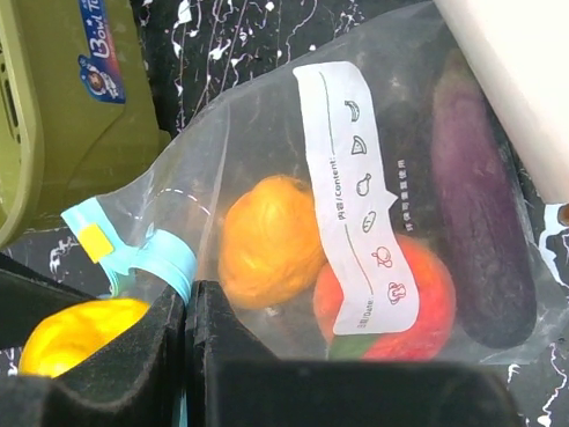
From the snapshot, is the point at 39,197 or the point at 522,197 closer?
the point at 39,197

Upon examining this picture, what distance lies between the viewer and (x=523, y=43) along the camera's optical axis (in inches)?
5.55

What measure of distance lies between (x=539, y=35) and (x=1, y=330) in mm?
244

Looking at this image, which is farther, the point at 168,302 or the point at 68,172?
the point at 68,172

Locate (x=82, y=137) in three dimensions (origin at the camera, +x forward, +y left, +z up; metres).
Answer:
(0.325, 0.136, 0.052)

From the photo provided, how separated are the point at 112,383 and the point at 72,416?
0.035m

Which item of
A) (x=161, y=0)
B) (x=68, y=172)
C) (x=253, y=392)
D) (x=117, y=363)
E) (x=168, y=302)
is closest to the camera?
(x=253, y=392)

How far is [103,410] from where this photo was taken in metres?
0.045

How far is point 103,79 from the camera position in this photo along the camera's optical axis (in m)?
0.353

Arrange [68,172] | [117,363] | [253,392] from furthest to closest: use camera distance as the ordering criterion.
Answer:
[68,172] → [117,363] → [253,392]

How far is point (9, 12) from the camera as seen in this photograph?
0.909 ft

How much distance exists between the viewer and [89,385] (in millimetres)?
71

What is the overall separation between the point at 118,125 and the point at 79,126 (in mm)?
43

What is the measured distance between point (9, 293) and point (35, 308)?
1.4 cm

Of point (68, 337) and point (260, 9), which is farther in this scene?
point (260, 9)

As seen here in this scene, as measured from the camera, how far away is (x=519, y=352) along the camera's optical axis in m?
0.333

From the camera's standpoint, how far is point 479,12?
0.499 feet

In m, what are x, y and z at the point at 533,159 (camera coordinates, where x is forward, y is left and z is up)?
(0.165, -0.075, 0.016)

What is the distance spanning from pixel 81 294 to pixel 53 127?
12.3 centimetres

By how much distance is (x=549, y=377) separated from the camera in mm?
334

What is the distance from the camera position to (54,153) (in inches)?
11.80

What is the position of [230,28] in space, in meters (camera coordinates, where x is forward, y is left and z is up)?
(0.400, 0.044, 0.147)

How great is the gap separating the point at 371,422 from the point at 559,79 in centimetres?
12.8
